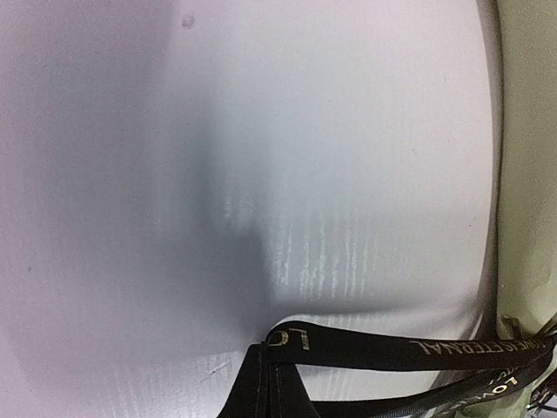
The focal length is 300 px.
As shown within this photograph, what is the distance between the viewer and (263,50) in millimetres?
82

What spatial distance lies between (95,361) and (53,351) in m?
0.016

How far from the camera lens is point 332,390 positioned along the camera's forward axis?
0.118m

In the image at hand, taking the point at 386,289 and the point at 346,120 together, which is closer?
the point at 346,120

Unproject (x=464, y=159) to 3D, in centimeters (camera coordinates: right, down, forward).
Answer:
(9.3, -2.1, 12.0)

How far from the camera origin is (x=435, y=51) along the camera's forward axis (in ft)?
0.343

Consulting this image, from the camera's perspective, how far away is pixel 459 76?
112 millimetres

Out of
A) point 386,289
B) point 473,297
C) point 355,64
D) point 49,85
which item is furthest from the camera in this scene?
point 473,297

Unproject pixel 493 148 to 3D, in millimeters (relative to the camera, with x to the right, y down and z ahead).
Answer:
(122, -30, 129)

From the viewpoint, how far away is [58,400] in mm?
77

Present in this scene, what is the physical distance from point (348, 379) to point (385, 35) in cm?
14.9

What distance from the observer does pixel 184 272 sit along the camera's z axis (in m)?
0.086

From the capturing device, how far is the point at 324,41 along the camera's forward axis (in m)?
0.088

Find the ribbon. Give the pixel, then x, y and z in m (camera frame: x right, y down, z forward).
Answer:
(374, 350), at (0.041, 0.057, 0.101)

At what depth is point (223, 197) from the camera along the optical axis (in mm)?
86

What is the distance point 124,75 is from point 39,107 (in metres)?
0.027

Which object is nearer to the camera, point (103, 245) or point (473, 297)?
point (103, 245)

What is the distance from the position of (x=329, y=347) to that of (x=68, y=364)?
95 millimetres
